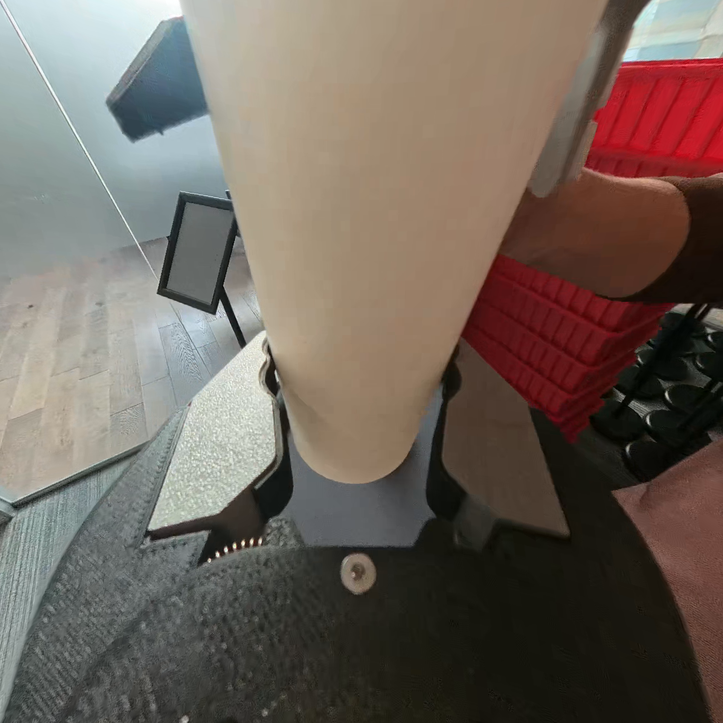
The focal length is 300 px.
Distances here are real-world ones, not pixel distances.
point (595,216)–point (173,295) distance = 101.0 centimetres
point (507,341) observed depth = 82.0 centimetres
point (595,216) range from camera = 21.4 centimetres
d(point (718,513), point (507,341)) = 64.5 centimetres
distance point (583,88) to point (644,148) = 58.7 centimetres
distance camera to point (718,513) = 21.2 centimetres
